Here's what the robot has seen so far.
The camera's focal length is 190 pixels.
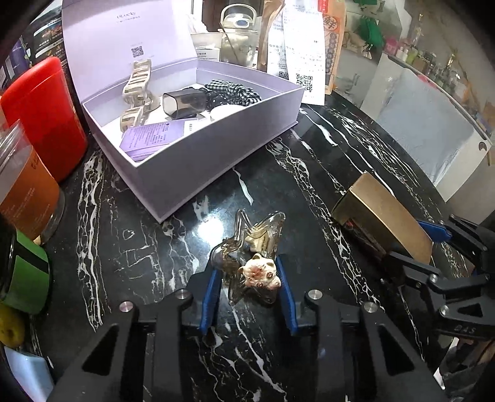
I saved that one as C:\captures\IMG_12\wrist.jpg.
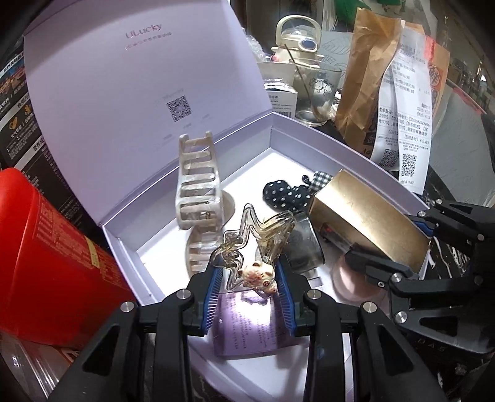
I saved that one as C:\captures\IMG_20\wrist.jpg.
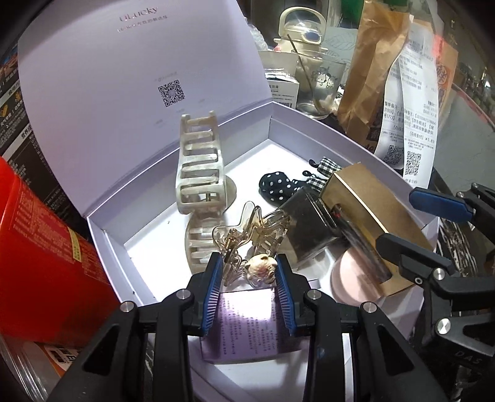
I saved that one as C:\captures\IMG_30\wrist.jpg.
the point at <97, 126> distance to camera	9.4cm
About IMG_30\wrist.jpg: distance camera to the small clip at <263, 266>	10.3cm
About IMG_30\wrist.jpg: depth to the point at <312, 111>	27.5cm
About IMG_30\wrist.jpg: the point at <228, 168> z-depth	20.3cm
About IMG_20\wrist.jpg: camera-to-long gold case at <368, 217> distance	11.7cm
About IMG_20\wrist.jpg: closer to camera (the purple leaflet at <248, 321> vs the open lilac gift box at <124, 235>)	the purple leaflet
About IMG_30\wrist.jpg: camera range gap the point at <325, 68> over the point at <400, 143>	8.2cm
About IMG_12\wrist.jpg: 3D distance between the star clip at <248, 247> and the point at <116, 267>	10.3cm
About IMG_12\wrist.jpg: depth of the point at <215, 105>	22.7cm
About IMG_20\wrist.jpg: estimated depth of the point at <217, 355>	10.6cm
